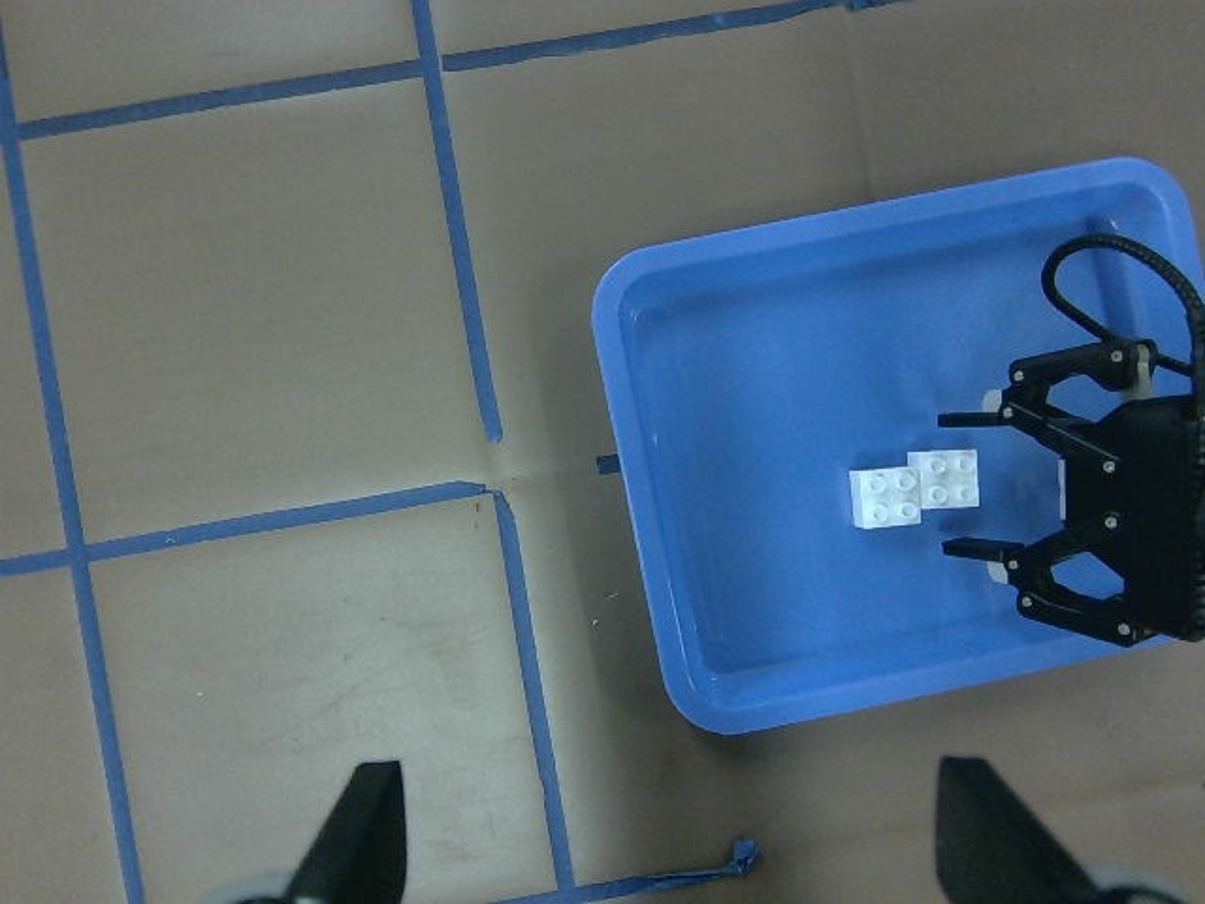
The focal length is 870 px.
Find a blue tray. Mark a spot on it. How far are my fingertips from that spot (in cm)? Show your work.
Where the fingertips would meet: pixel (674, 767), depth: about 16.0 cm
Blue tray: pixel (780, 356), depth: about 50.0 cm
Ahead = object depth - fingertip depth = 50.0 - 16.0 = 34.0 cm
Right of the fingertips: about 8.6 cm
Down from the fingertips: about -11.2 cm
Distance = sqrt(ahead^2 + right^2 + down^2) = sqrt(34.0^2 + 8.6^2 + (-11.2)^2) = 36.8 cm
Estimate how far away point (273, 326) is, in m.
0.492
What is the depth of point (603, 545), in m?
0.497
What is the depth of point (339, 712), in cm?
49.2
